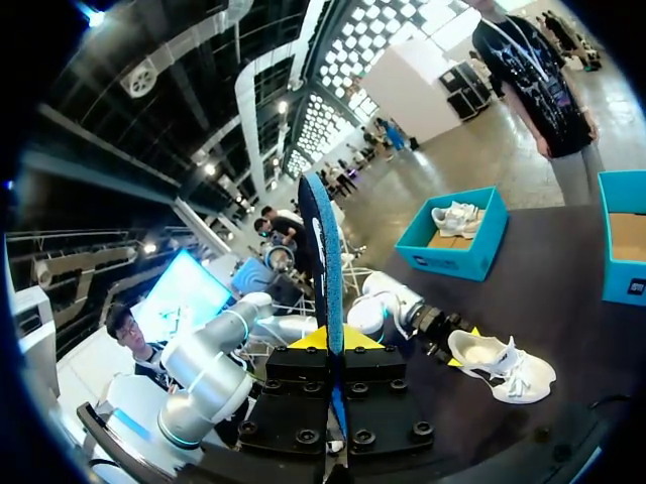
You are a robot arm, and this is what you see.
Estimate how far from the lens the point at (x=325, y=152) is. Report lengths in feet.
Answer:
23.7ft.
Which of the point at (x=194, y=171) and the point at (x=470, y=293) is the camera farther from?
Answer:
The point at (x=194, y=171).
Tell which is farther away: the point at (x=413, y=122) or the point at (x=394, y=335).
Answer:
The point at (x=413, y=122).
